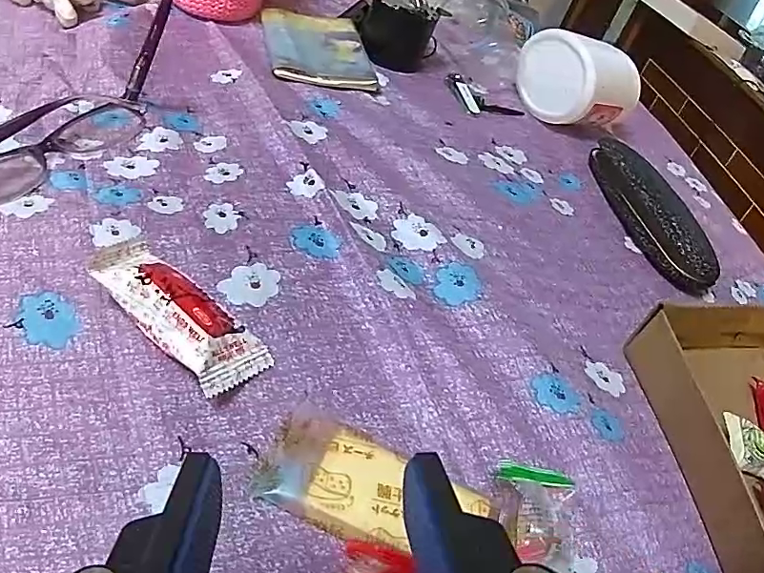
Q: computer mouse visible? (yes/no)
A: no
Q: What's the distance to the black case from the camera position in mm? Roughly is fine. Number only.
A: 370
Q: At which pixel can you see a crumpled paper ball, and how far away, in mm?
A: not in this picture
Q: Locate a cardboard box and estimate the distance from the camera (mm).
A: (718, 333), 319 mm
